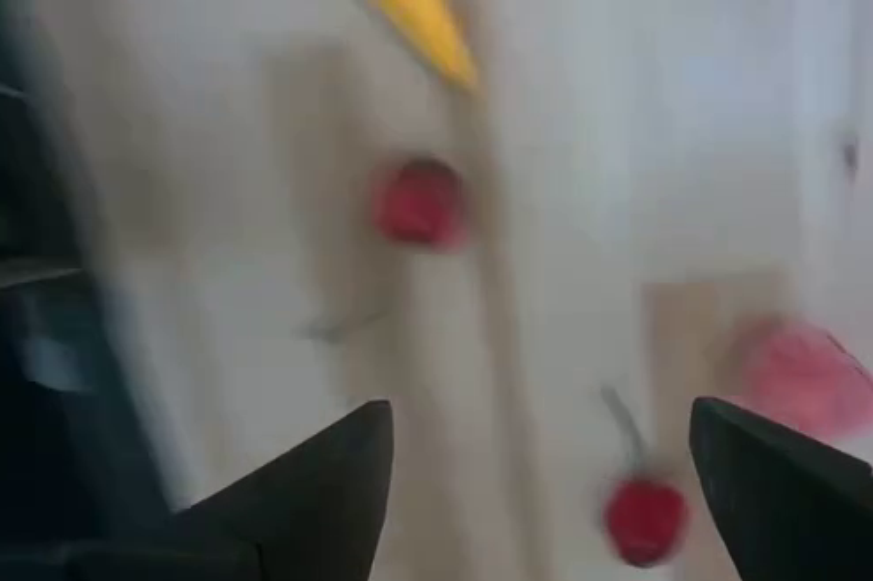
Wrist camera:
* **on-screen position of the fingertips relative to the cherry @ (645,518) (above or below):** above
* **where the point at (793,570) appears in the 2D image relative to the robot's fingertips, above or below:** below
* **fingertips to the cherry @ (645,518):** right 3 centimeters, then down 5 centimeters, then forward 3 centimeters
